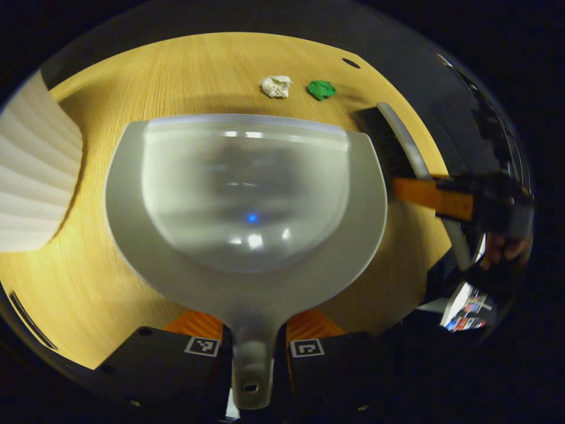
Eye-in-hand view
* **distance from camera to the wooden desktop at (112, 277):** 11 centimeters
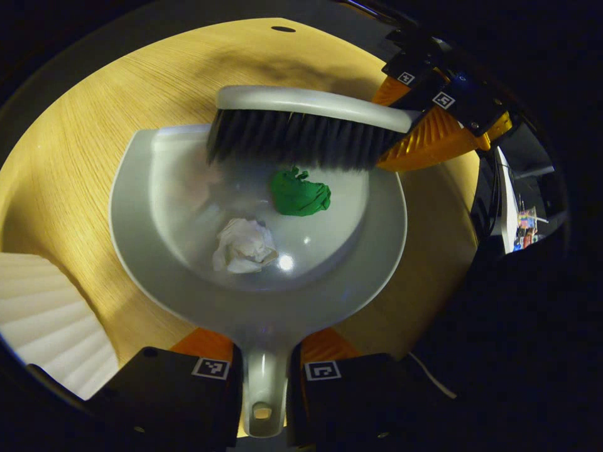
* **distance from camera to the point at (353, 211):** 17 centimeters
